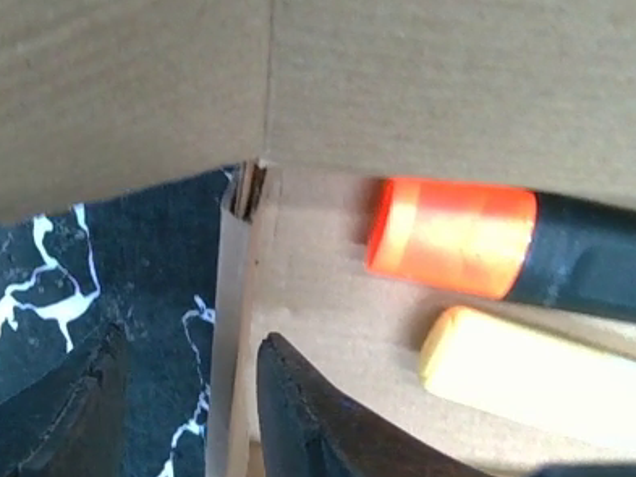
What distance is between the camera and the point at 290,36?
0.306 ft

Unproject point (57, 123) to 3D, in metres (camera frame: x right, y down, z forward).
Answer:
(-0.033, -0.015, 0.086)

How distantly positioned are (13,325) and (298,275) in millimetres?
84

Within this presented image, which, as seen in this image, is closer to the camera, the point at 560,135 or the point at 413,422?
the point at 560,135

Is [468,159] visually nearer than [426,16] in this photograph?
No

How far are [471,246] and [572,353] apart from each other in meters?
0.04

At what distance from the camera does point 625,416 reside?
185mm

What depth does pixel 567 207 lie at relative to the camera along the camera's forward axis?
0.17 m

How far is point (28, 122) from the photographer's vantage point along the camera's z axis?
8.3cm

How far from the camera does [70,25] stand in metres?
0.07

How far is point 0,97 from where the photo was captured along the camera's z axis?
3.02 inches

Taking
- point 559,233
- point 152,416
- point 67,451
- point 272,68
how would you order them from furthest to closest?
point 152,416, point 559,233, point 272,68, point 67,451

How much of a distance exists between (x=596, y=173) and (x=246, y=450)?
0.12 metres

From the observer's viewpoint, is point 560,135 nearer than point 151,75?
No

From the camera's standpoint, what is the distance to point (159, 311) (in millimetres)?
191

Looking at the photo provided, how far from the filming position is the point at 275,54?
96 millimetres

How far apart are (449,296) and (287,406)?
94 millimetres

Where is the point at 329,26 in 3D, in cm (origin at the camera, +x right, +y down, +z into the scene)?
(0.1, -2.7, 9.1)

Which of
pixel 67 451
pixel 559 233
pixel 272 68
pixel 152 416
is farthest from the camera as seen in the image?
pixel 152 416

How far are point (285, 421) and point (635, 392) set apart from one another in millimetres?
116

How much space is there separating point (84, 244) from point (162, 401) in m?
0.05

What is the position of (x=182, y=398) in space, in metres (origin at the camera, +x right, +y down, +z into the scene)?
(-0.040, 0.047, 0.201)

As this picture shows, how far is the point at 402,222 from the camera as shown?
0.16m
